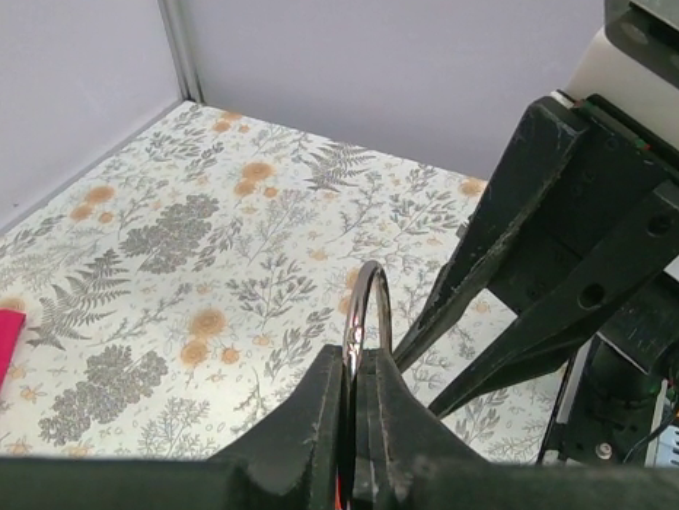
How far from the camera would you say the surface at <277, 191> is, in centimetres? 79.7
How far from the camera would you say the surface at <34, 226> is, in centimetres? 76.4
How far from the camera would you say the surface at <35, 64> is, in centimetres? 76.9
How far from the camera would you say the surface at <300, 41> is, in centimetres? 86.2
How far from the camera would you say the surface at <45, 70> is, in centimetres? 78.4
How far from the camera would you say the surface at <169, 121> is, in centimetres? 94.2
